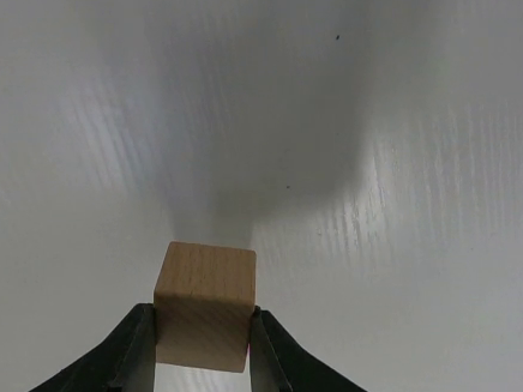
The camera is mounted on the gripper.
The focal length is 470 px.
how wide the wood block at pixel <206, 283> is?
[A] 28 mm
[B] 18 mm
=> [A]
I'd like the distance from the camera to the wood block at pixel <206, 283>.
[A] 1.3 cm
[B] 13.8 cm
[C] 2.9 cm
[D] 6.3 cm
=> [B]
